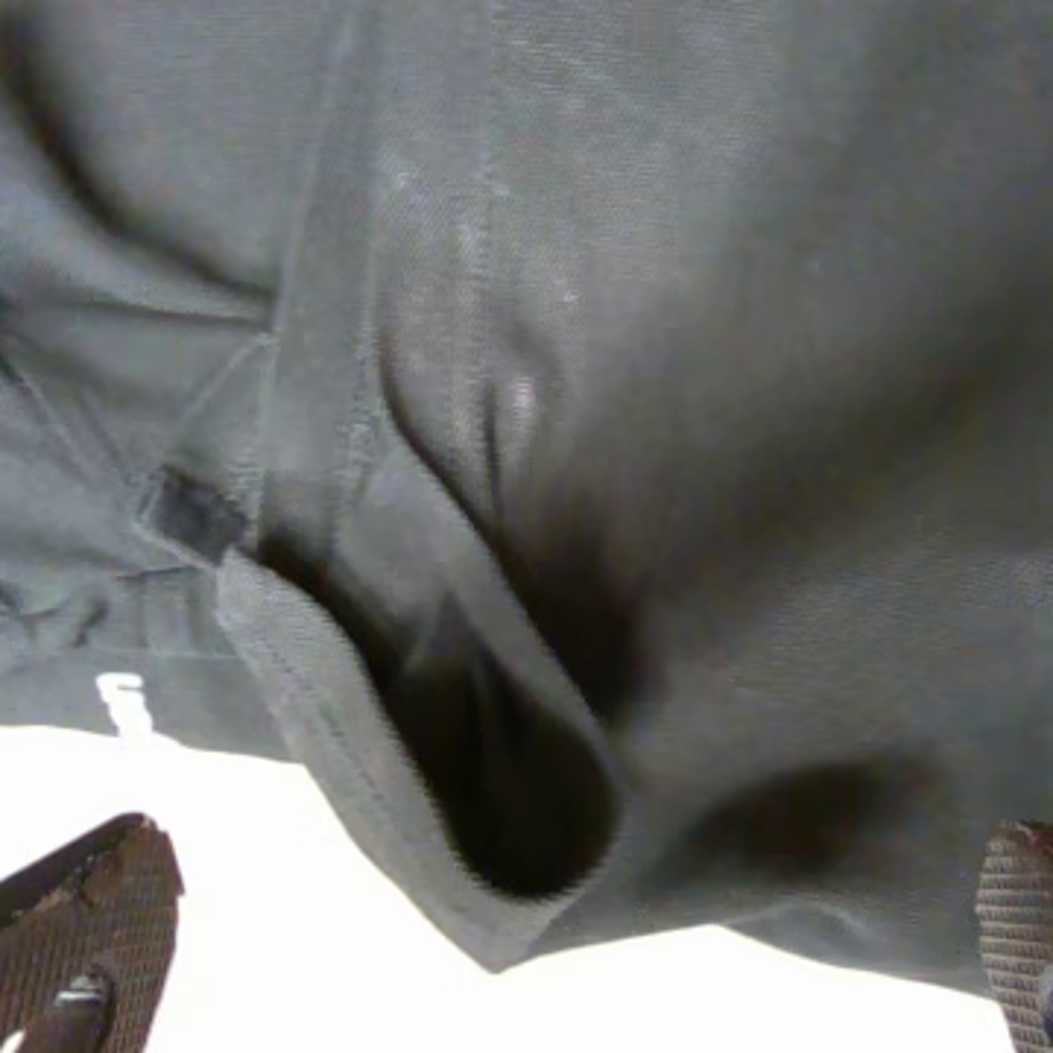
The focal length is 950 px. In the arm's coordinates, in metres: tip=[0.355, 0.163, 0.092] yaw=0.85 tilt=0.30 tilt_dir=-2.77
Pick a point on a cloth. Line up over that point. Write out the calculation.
Cloth: at (823, 580)
Going straight down, the gripper lands at: (708, 569)
Error right in the image ≈ 0.021 m
Error up in the image ≈ 0.000 m
Image right, in the arm's axes = (cos(yaw), sin(yaw)) = (cos(0.85), sin(0.85)) = (0.660, 0.751)
Image up, in the arm's axes = (-sin(yaw), cos(yaw)) = (-0.751, 0.660)
Move = error right · image right + error up · image up = 0.021 · (0.660, 0.751) + 0.000 · (-0.751, 0.660) = (0.014, 0.016) m
Target = tip + move = (0.355, 0.163) + (0.014, 0.016) = (0.369, 0.179) m
Distance to move = √(0.014² + 0.016²) = 0.021 m
Lined up before the move (within 0.02 m)? 0.021 ≥ 0.02, so no
